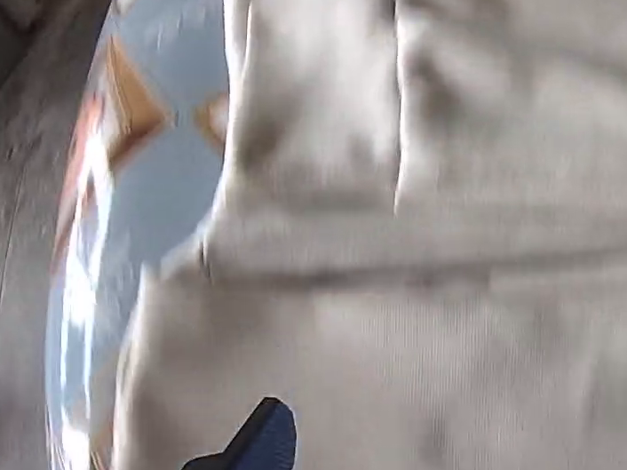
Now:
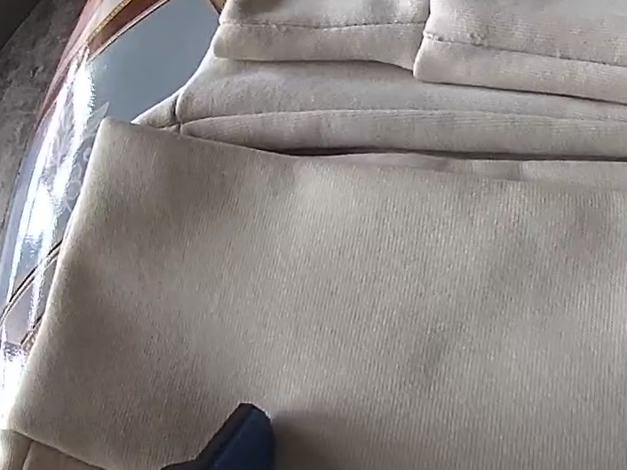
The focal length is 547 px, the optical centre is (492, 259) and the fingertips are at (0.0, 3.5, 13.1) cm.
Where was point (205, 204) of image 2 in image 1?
[242, 337]
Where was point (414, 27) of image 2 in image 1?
[390, 170]
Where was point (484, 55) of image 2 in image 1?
[450, 189]
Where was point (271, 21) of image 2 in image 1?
[271, 172]
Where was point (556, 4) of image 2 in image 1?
[505, 133]
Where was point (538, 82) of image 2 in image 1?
[496, 204]
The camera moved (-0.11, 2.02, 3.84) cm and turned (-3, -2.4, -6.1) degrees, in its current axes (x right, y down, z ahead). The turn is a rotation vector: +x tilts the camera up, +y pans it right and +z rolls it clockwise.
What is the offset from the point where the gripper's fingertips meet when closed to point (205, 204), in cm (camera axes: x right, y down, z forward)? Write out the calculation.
Same point in image 1: (242, 337)
Lens distortion: too large to triangulate
Depth ≈ 12.1 cm
Right of the camera ≈ -7.1 cm
Down from the camera ≈ -1.4 cm
Offset = (right, down, depth) - fingertips = (-7.1, -1.4, 12.1) - (0.0, 3.5, 13.1) = (-7.1, -4.9, -1.0) cm
Between the fingers? no
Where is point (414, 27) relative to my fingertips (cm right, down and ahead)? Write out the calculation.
Same point in image 1: (390, 170)
Lens distortion: too large to triangulate
Depth ≈ 13.8 cm
Right of the camera ≈ -2.1 cm
Down from the camera ≈ -6.3 cm
Offset = (right, down, depth) - fingertips = (-2.1, -6.3, 13.8) - (0.0, 3.5, 13.1) = (-2.1, -9.8, 0.7) cm
Between the fingers? no
